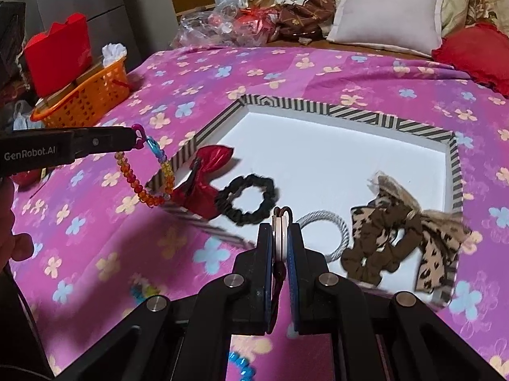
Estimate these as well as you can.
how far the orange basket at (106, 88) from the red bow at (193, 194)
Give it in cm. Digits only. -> 51.3
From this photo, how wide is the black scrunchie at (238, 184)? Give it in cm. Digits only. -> 6.6
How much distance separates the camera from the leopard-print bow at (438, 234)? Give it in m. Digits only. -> 0.169
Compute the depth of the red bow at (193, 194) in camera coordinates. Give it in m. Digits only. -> 0.278
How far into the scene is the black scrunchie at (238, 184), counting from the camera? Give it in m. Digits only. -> 0.283
